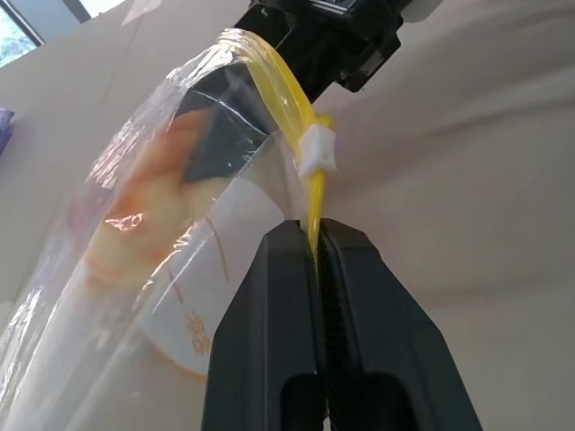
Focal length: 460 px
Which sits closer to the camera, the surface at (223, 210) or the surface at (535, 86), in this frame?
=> surface at (223, 210)
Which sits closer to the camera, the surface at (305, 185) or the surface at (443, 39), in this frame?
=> surface at (305, 185)
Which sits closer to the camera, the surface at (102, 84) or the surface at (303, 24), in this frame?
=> surface at (303, 24)
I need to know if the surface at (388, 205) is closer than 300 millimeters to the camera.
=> Yes
